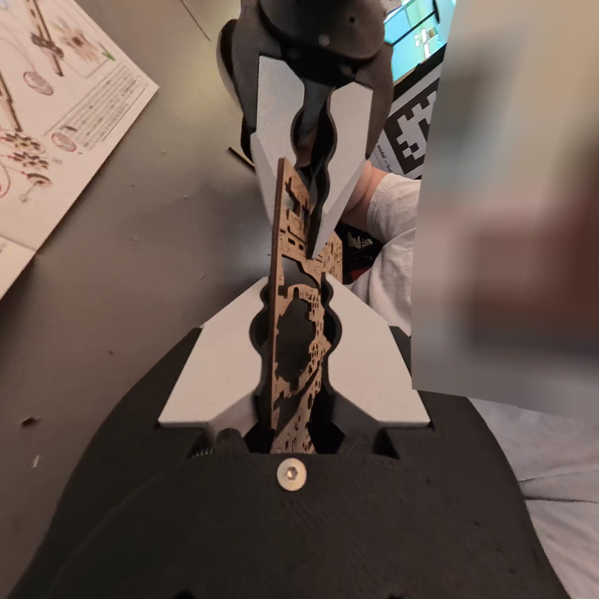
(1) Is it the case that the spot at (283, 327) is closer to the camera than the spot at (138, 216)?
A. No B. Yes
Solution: A. No
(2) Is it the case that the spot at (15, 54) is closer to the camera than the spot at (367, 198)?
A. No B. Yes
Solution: B. Yes
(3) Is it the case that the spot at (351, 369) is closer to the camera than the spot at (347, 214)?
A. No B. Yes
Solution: B. Yes
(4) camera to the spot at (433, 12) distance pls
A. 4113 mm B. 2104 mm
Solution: A. 4113 mm
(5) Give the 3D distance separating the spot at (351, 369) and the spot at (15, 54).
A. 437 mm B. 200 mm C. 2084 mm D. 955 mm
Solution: B. 200 mm
